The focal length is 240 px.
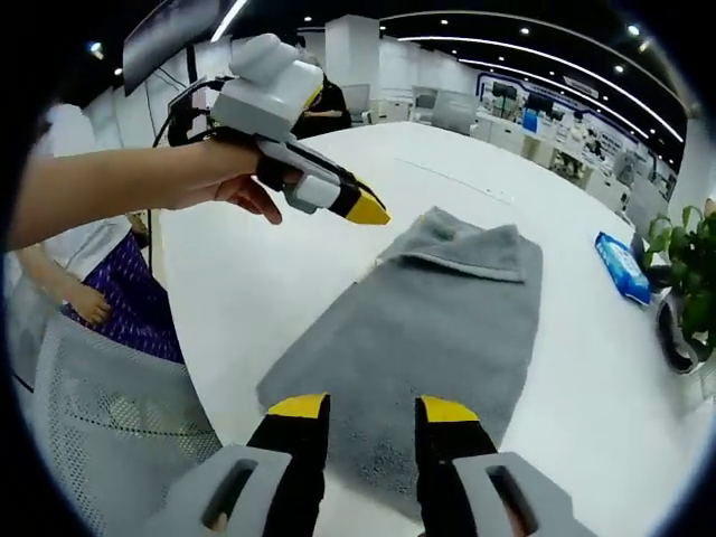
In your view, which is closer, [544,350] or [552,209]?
[544,350]

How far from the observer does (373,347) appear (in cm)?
19.9

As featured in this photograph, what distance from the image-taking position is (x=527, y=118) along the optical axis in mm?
1832

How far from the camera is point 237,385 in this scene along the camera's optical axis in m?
0.179

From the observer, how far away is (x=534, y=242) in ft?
1.021

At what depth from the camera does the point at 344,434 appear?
15.4 centimetres

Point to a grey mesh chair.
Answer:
[101, 413]

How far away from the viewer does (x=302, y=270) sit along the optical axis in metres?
0.277

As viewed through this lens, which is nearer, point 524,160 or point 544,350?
point 544,350

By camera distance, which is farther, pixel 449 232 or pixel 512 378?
pixel 449 232

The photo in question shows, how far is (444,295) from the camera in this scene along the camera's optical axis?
0.756 feet

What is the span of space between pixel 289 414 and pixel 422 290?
182mm

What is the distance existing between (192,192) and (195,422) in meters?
0.207

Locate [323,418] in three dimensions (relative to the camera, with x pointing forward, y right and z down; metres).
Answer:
(0.083, -0.017, 0.055)

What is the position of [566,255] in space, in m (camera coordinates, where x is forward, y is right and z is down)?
(0.297, 0.344, -0.048)

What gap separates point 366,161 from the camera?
1.720 feet

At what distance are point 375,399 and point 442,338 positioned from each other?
3.21 inches

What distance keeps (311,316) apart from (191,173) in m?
0.173
